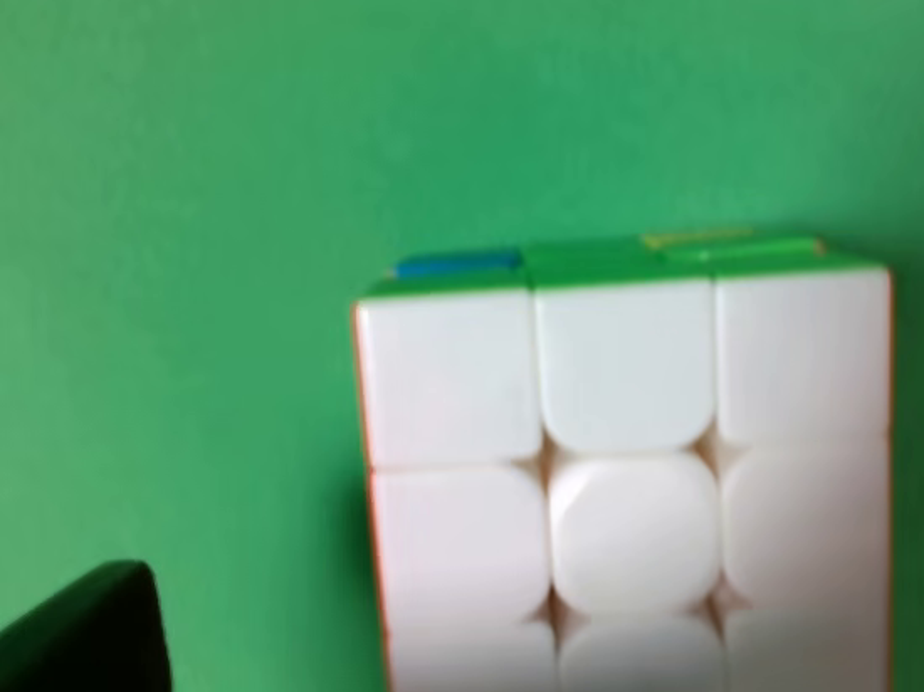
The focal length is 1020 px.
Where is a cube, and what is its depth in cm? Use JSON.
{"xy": [630, 503], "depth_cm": 12.1}
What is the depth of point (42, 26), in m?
0.159
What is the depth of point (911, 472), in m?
0.176
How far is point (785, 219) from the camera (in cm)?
16.8
